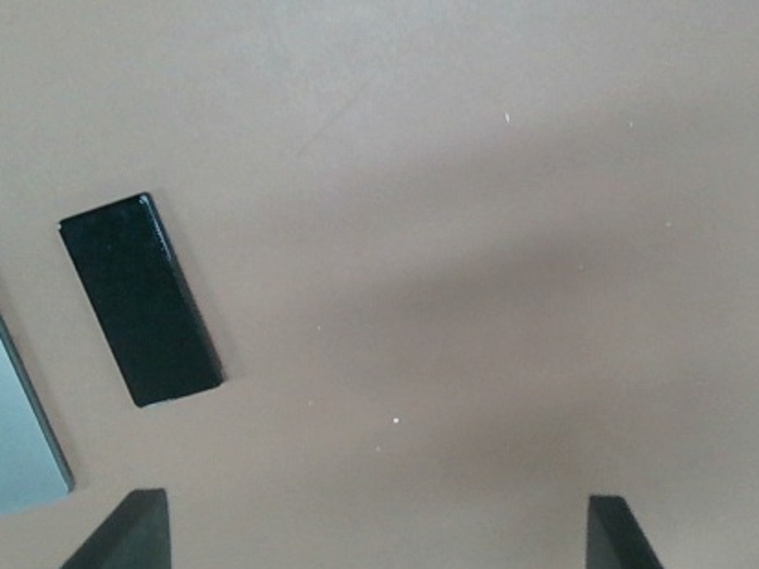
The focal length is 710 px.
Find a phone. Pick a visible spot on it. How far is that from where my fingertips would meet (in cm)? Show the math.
Where the fingertips would meet: at (386, 511), depth ≈ 16.4 cm
Phone: at (124, 257), depth ≈ 52.8 cm
Ahead = object depth − fingertip depth = 52.8 − 16.4 = 36.4 cm
Right of the fingertips ≈ -21.9 cm
Down from the fingertips ≈ -5.6 cm
Straight-line distance = √(ahead² + right² + down²) = √(36.4² + (-21.9)² + (-5.6)²) = 42.8 cm
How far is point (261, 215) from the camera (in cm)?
52.4
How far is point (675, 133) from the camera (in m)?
0.51
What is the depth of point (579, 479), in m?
0.58
